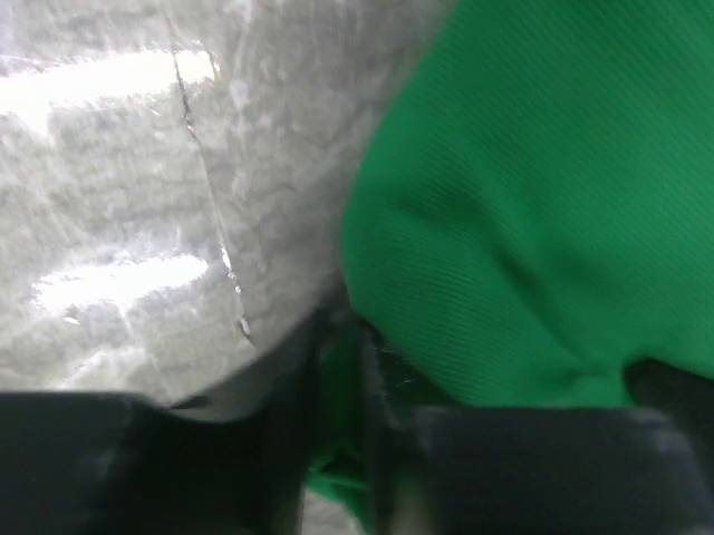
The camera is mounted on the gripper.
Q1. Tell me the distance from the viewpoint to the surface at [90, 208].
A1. Approximately 4.9 inches

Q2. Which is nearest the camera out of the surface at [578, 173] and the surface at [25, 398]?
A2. The surface at [25, 398]

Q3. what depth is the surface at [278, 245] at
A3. Approximately 5.5 inches

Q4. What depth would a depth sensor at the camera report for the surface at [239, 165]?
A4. Approximately 5.0 inches

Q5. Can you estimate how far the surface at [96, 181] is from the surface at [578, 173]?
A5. Approximately 5.2 inches

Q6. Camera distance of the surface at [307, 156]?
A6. Approximately 5.1 inches

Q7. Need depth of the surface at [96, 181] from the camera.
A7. Approximately 4.8 inches

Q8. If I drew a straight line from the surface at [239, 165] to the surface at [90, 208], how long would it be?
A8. Approximately 1.8 inches

